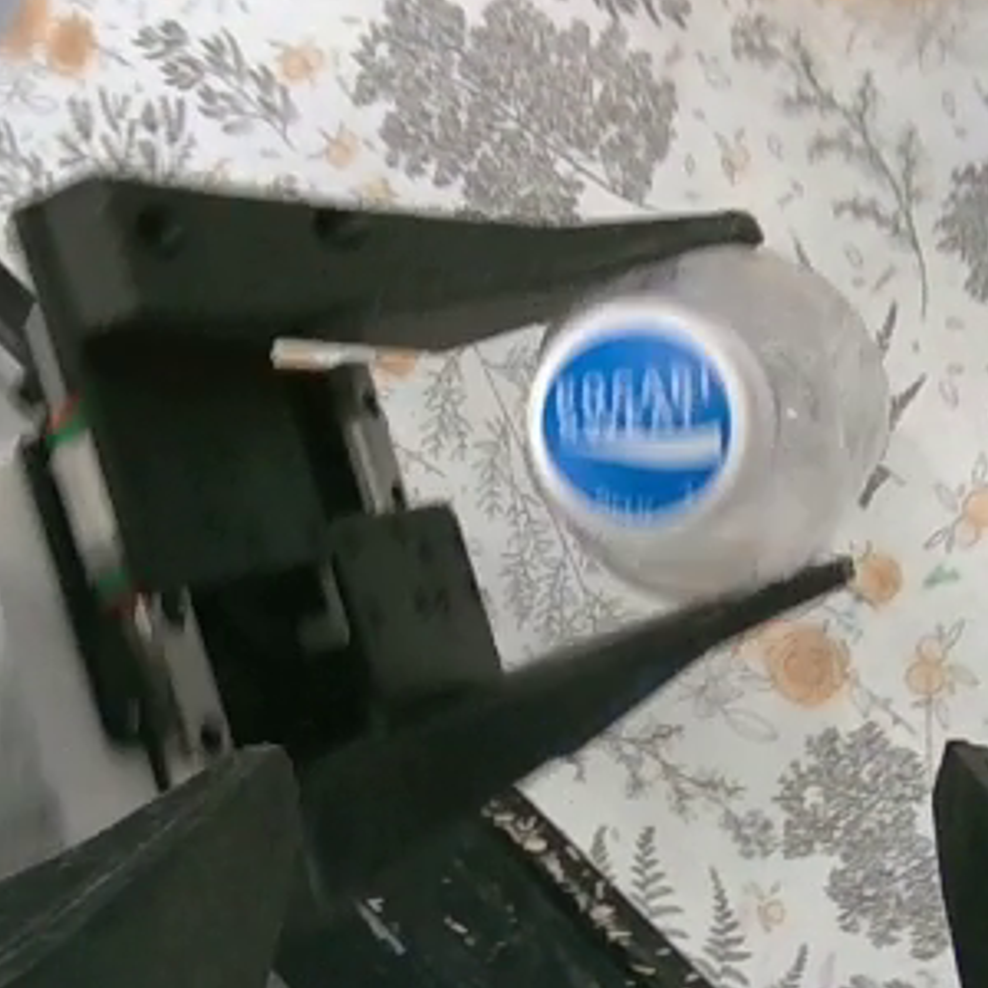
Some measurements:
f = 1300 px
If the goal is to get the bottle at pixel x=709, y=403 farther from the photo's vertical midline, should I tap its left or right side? left
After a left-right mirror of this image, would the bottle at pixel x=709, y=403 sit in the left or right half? left
